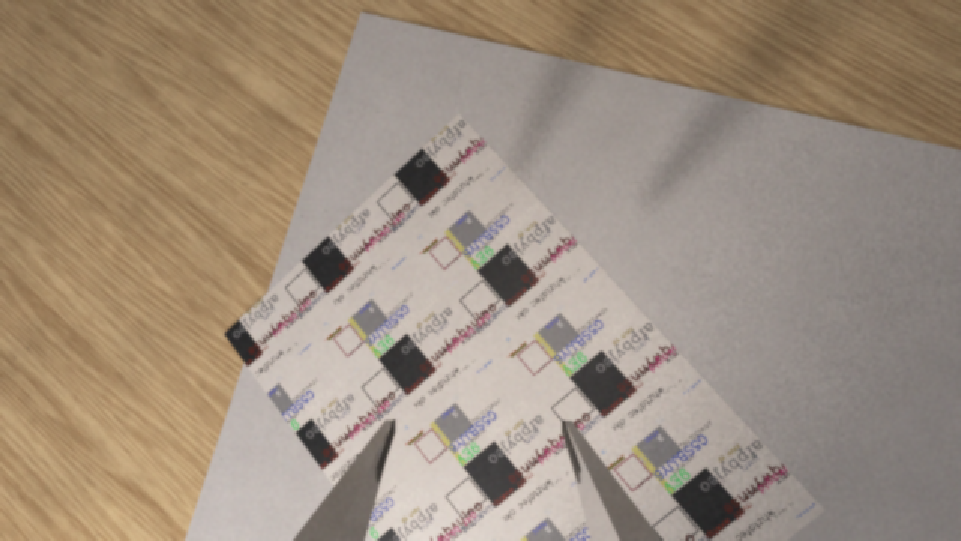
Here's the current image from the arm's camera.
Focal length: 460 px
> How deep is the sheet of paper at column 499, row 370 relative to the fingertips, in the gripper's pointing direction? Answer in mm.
90 mm
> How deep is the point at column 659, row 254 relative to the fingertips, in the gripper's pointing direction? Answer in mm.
93 mm
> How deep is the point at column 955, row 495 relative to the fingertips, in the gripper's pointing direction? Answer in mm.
38 mm
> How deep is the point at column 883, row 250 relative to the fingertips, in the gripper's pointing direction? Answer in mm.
75 mm
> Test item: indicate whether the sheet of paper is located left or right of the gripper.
Right
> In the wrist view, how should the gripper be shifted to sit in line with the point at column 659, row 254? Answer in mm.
Right by 102 mm, then up by 52 mm
